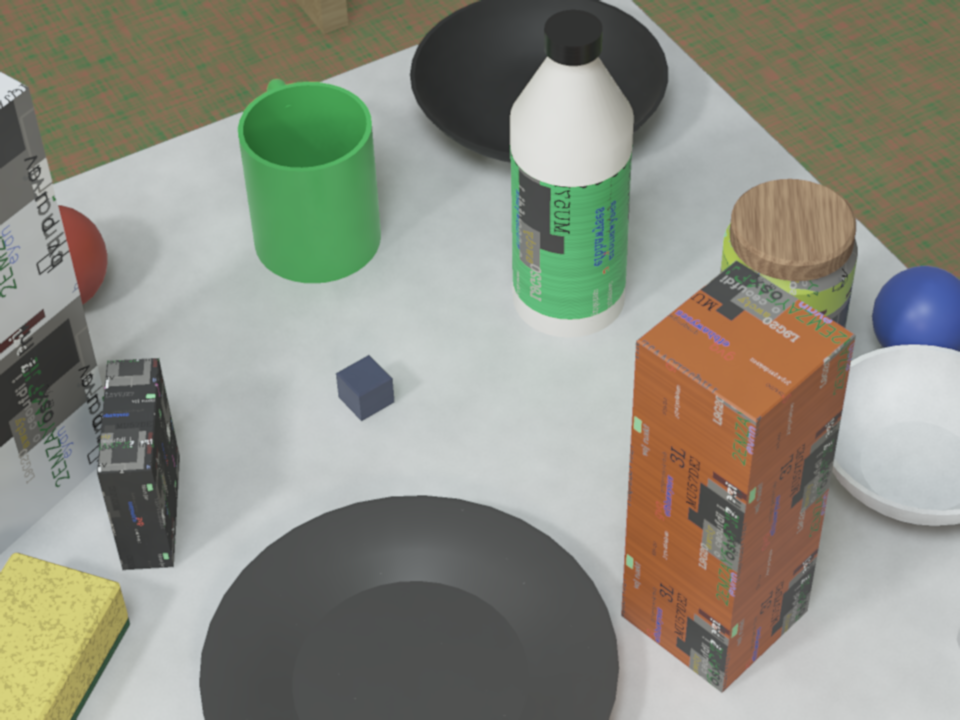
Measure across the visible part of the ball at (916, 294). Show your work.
Actual size ≈ 4.4 cm
Opposite edges: (916, 267), (916, 344)
Apparent size = 344 - 267 = 77 px
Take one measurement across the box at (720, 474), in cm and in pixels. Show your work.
Actual size ≈ 9.8 cm
Opposite edges: (629, 459), (827, 493)
Apparent size = sqrt((827 - 629)^2 + (493 - 459)^2) = 201 px
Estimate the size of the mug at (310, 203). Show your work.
Actual size ≈ 11.8 cm
Opposite edges: (301, 82), (317, 283)
Apparent size = sqrt((317 - 301)^2 + (283 - 82)^2) = 202 px
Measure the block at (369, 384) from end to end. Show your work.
Actual size ≈ 3.1 cm
Opposite edges: (342, 400), (388, 374)
Apparent size = sqrt((388 - 342)^2 + (400 - 374)^2) = 53 px
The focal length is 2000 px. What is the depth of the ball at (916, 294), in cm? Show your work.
Distance = focal length * actual size / apparent size = 2000 * 4.4 / 77 = 114.3 cm
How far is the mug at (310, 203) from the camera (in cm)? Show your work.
Distance = focal length * actual size / apparent size = 2000 * 11.8 / 202 = 116.8 cm
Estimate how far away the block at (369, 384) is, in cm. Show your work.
Distance = focal length * actual size / apparent size = 2000 * 3.1 / 53 = 117.0 cm
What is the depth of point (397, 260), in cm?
119.5
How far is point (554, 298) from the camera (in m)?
1.128
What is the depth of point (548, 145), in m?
1.048
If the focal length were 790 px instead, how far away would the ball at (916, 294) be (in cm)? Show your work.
Distance = focal length * actual size / apparent size = 790 * 4.4 / 77 = 45.1 cm
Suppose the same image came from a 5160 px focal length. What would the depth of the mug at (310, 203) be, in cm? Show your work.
Distance = focal length * actual size / apparent size = 5160 * 11.8 / 202 = 301.4 cm
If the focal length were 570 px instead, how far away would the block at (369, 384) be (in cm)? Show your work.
Distance = focal length * actual size / apparent size = 570 * 3.1 / 53 = 33.3 cm
